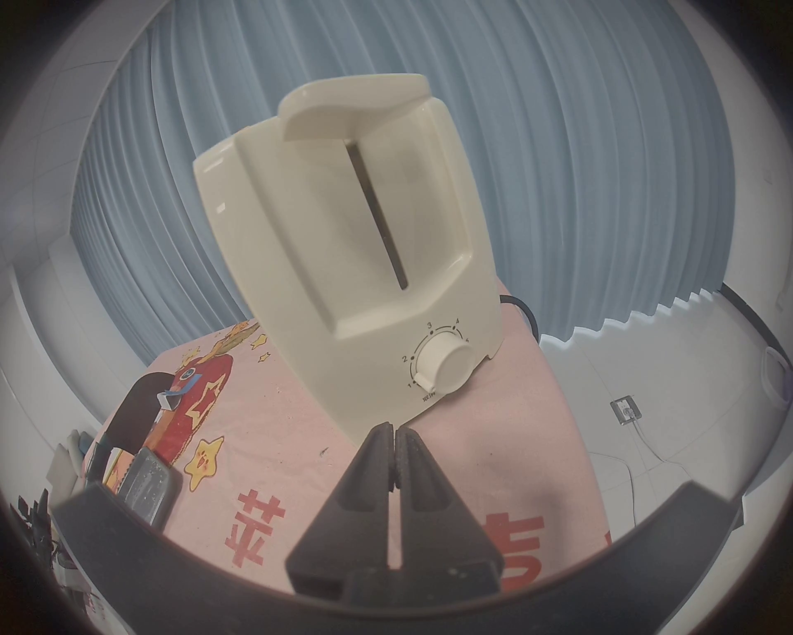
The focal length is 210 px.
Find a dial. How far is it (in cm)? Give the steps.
Pixel: (438, 367)
Endpoints: (425, 390), (461, 338)
Span in the image = √((461 − 425)² + (390 − 338)²) = 63 px
Real span ≈ 2.9 cm
Distance = focal length × real span ÷ span in the image = 210 × 2.9 ÷ 63 = 9.7 cm
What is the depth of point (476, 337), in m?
0.121
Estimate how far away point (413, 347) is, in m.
0.096
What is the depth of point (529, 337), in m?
0.148
